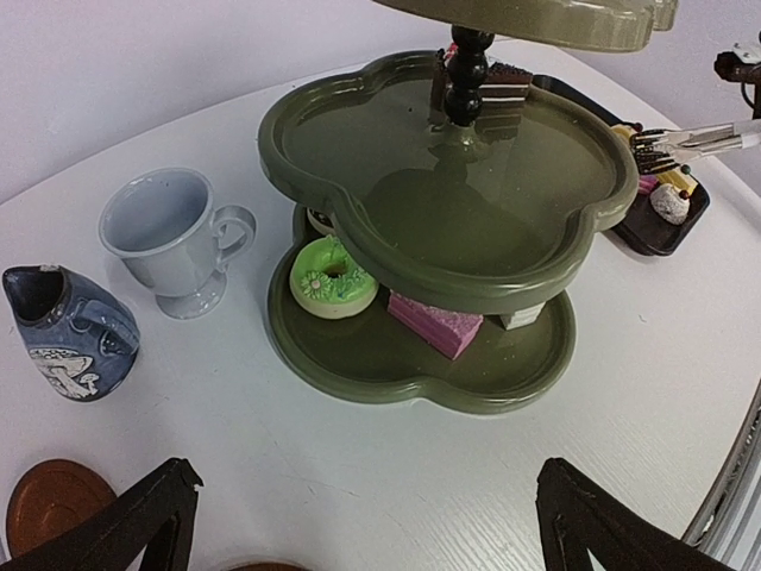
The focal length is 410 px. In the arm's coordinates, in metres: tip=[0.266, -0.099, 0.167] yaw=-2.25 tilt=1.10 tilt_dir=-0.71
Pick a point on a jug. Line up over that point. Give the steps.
Jug: at (67, 327)
Where the gripper would land: (354, 523)
Offset right in the picture ~ -0.194 m
Offset up in the picture ~ 0.091 m
Picture right, in the arm's axes = (cos(yaw), sin(yaw)) = (cos(-2.25), sin(-2.25)) = (-0.628, -0.778)
Picture up, in the arm's axes = (-sin(yaw), cos(yaw)) = (0.778, -0.628)
Move = offset right * picture right + offset up * picture up = -0.194 * (-0.628, -0.778) + 0.091 * (0.778, -0.628) = (0.193, 0.094) m
New position = tip + move = (0.266, -0.099) + (0.193, 0.094) = (0.459, -0.005) m
Distance to move = sqrt(0.193**2 + 0.094**2) = 0.215 m
Lined up to begin with (within 0.02 m)? 0.215 >= 0.02, so no
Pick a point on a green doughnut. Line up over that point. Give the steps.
Green doughnut: at (333, 276)
Where the gripper would land: (354, 523)
Offset right in the picture ~ -0.020 m
Offset up in the picture ~ 0.181 m
Picture right, in the arm's axes = (cos(yaw), sin(yaw)) = (cos(-2.25), sin(-2.25)) = (-0.628, -0.778)
Picture up, in the arm's axes = (-sin(yaw), cos(yaw)) = (0.778, -0.628)
Move = offset right * picture right + offset up * picture up = -0.020 * (-0.628, -0.778) + 0.181 * (0.778, -0.628) = (0.153, -0.098) m
New position = tip + move = (0.266, -0.099) + (0.153, -0.098) = (0.419, -0.197) m
Distance to move = sqrt(0.153**2 + (-0.098)**2) = 0.182 m
Lined up to begin with (within 0.02 m)? 0.182 >= 0.02, so no
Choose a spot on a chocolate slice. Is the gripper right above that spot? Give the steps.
Chocolate slice: at (505, 83)
Where the gripper would land: (354, 523)
Offset right in the picture ~ 0.098 m
Offset up in the picture ~ 0.248 m
Picture right, in the arm's axes = (cos(yaw), sin(yaw)) = (cos(-2.25), sin(-2.25)) = (-0.628, -0.778)
Picture up, in the arm's axes = (-sin(yaw), cos(yaw)) = (0.778, -0.628)
Move = offset right * picture right + offset up * picture up = 0.098 * (-0.628, -0.778) + 0.248 * (0.778, -0.628) = (0.131, -0.232) m
New position = tip + move = (0.266, -0.099) + (0.131, -0.232) = (0.397, -0.331) m
Distance to move = sqrt(0.131**2 + (-0.232)**2) = 0.266 m
Lined up (within 0.02 m)? 0.266 >= 0.02, so no
